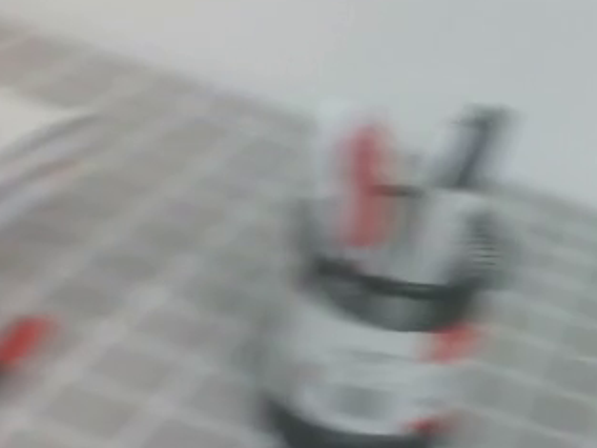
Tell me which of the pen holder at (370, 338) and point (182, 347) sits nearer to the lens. pen holder at (370, 338)
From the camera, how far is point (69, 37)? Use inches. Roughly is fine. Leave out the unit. 35
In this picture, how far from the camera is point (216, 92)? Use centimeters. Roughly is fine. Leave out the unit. 86
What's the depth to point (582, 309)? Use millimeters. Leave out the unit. 650
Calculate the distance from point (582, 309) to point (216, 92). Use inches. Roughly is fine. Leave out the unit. 13
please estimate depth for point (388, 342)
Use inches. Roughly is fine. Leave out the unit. 18
